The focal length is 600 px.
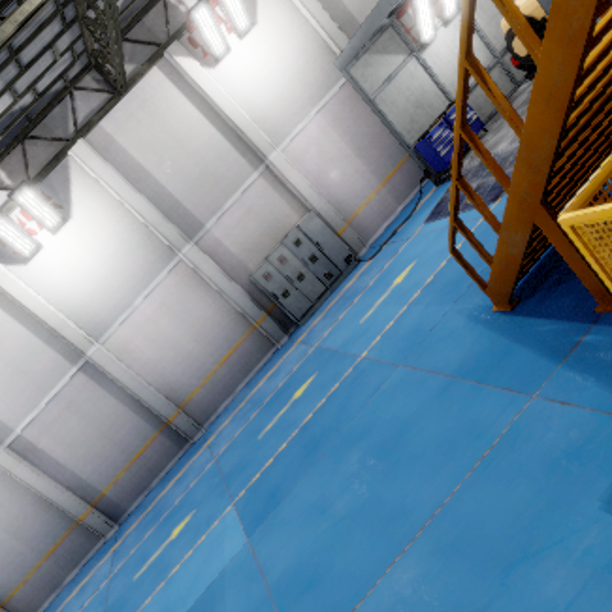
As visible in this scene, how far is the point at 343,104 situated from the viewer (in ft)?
67.2

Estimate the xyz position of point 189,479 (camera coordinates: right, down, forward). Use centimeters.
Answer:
(-314, 476, 1609)

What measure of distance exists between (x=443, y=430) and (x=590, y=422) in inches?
91.8

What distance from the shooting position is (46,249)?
1836 centimetres

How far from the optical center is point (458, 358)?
888 centimetres

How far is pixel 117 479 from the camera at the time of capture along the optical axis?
18618mm

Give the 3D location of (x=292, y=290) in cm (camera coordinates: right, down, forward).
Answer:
(-34, -33, 1931)

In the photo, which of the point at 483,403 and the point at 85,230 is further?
the point at 85,230

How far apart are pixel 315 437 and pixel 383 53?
12.4m

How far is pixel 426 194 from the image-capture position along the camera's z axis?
19577mm

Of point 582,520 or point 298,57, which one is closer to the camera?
point 582,520

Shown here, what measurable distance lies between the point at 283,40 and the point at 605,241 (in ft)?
59.5

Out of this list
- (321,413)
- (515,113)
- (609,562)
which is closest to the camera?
(609,562)

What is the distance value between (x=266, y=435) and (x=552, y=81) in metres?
10.1

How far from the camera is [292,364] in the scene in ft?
54.7

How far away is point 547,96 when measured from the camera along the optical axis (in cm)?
525

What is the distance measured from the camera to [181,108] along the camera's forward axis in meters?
19.3

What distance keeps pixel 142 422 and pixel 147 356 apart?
205 centimetres

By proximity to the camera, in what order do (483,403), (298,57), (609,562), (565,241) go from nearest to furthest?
(609,562) → (565,241) → (483,403) → (298,57)

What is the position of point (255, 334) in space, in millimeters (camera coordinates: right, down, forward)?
(-1568, 1036, 19700)

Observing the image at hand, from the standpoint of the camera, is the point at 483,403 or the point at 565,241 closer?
the point at 565,241

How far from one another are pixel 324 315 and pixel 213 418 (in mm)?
5009

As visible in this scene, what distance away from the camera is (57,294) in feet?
60.3
